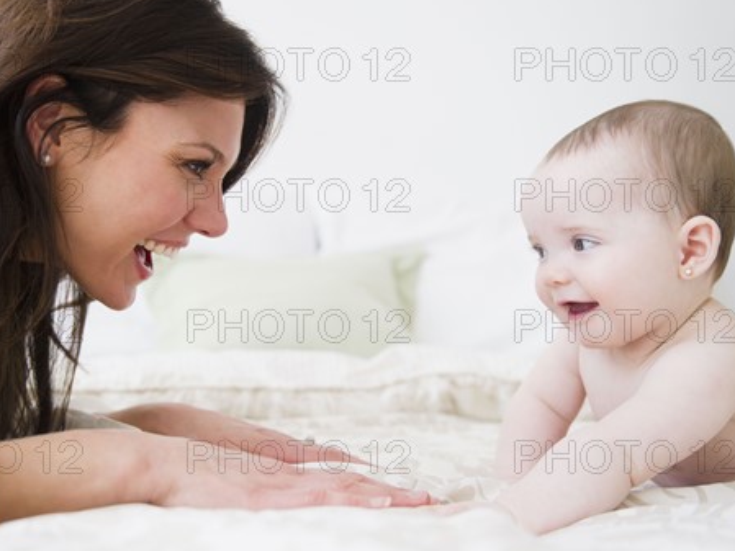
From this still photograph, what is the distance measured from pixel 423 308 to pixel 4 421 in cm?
154

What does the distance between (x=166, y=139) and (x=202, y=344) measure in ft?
3.66

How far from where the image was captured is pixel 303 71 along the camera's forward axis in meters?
3.06

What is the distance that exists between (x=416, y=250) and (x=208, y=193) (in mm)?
1531

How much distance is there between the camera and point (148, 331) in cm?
253

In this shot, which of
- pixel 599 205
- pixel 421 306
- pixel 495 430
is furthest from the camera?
pixel 421 306

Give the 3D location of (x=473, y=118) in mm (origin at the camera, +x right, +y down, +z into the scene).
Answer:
(304, -449, 3060)

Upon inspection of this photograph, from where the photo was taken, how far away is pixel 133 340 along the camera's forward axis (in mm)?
2502

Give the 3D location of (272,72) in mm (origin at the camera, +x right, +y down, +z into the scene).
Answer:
(-112, -239, 1257)

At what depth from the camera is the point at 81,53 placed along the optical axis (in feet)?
3.61

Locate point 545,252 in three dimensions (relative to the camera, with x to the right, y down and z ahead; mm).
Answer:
(192, -25, 1153)

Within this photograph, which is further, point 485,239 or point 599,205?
point 485,239

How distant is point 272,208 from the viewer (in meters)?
2.90

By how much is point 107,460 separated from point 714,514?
1.65 ft

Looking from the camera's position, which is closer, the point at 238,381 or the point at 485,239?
the point at 238,381

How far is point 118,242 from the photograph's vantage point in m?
1.19

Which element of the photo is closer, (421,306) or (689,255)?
(689,255)

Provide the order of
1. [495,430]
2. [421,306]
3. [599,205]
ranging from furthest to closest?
1. [421,306]
2. [495,430]
3. [599,205]

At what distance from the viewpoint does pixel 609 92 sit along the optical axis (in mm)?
3076

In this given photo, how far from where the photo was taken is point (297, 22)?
120 inches

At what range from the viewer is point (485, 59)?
3039mm

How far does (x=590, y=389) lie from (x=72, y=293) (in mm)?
704

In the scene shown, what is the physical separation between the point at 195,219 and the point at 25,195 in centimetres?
20
